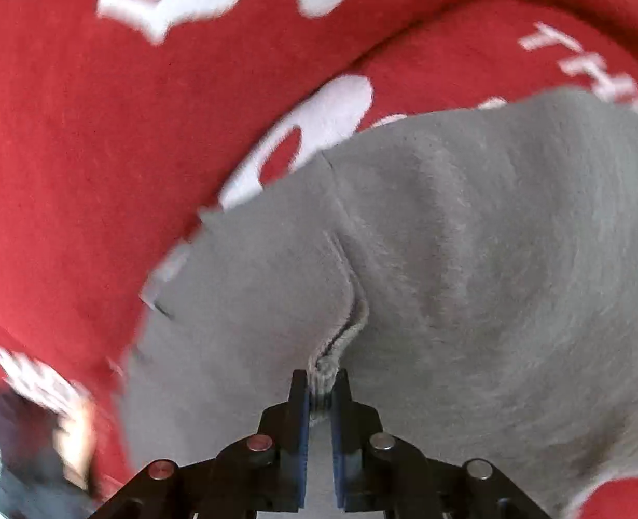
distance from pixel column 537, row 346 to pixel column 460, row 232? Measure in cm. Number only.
5.2
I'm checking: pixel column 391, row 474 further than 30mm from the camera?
Yes.
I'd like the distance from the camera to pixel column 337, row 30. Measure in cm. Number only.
14.9
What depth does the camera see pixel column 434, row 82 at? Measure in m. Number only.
0.153
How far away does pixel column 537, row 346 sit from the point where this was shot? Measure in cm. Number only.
8.9
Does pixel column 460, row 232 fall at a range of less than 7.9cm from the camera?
No.
